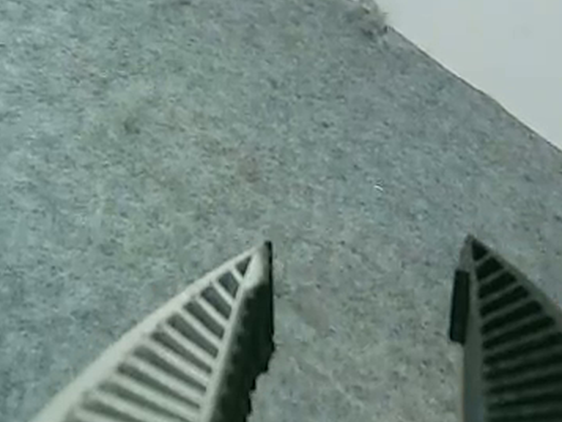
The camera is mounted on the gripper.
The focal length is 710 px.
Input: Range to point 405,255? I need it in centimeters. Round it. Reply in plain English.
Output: The estimated depth of point 405,255 from the camera is 39 centimeters.
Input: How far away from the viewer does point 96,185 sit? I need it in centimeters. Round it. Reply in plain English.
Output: The z-distance from the camera to point 96,185 is 35 centimeters.
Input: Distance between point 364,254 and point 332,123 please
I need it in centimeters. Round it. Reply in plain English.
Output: In the real scene, point 364,254 and point 332,123 are separated by 10 centimeters, point to point.
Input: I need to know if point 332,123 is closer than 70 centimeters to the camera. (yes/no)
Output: Yes.
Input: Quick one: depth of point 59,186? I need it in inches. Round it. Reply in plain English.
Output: Along the camera's viewing axis, point 59,186 is 13 inches out.
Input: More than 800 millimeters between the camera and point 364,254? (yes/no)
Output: No.
